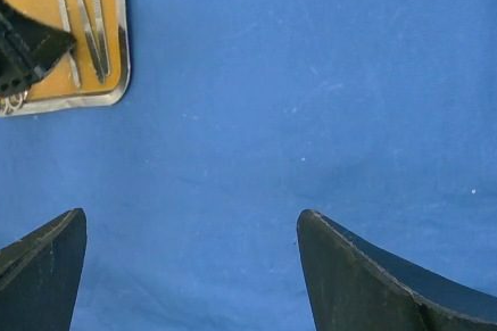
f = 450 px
The cloth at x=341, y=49 within 400 millimeters of the fingers' ends?
a. Yes
b. No
a
